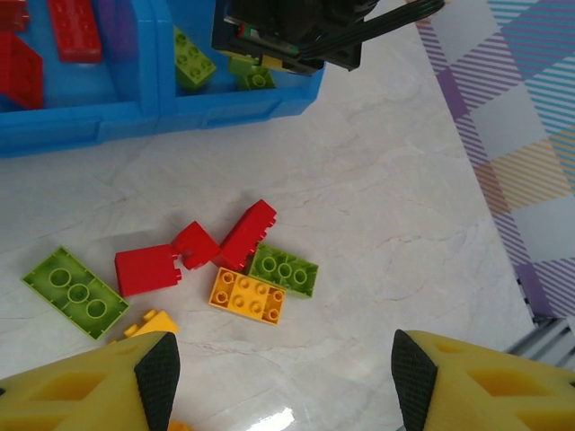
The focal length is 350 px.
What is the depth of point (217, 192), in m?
0.329
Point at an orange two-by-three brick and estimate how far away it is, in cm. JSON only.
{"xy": [247, 296], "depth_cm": 29.6}
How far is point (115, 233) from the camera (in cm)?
28.0
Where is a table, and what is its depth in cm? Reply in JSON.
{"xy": [404, 206], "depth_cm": 43.6}
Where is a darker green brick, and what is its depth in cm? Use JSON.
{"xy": [284, 269], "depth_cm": 32.2}
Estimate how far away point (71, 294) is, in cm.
23.9
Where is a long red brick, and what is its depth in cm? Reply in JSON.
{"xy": [247, 235], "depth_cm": 29.7}
